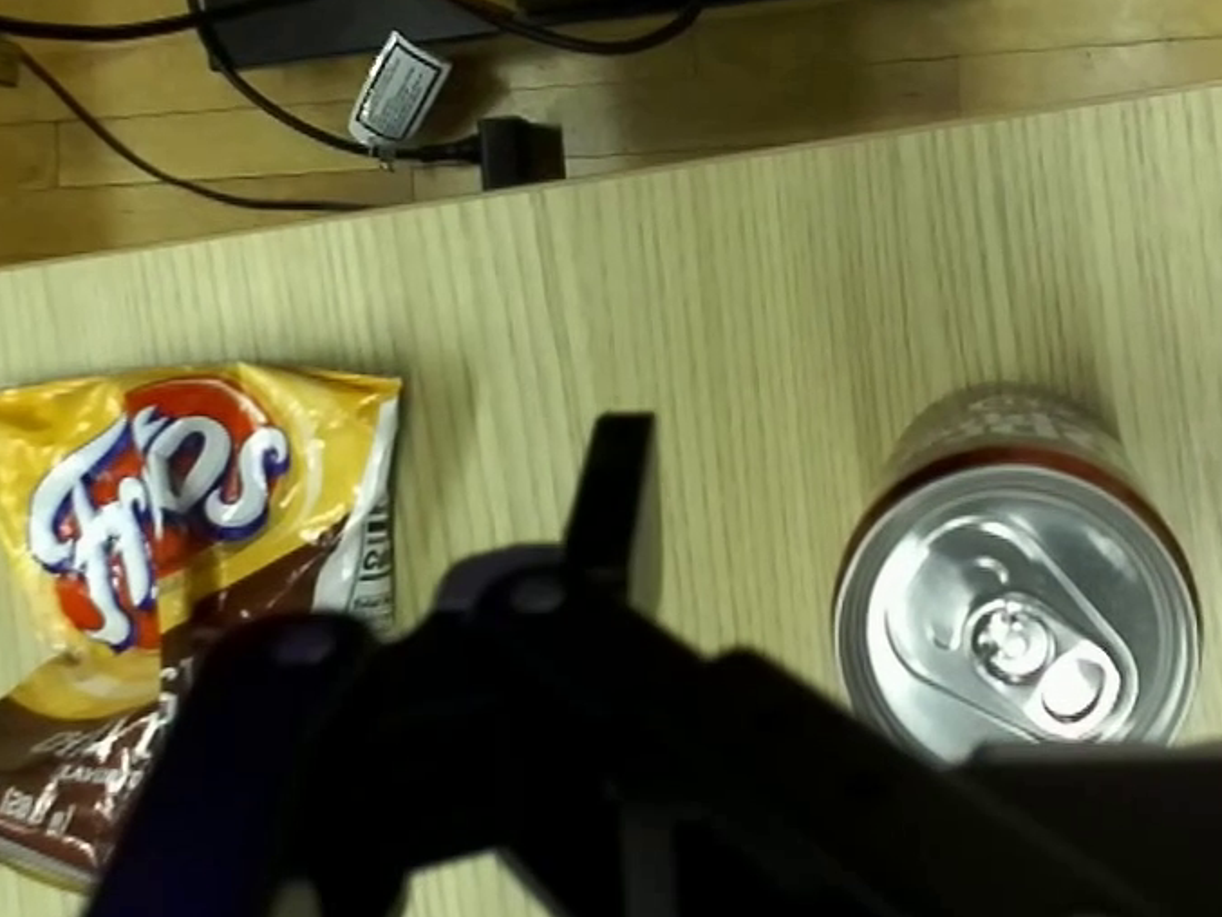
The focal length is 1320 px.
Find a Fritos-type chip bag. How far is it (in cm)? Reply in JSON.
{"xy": [188, 507], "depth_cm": 30.5}
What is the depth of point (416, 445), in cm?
32.5
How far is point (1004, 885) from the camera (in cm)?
7.3
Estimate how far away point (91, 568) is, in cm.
32.2
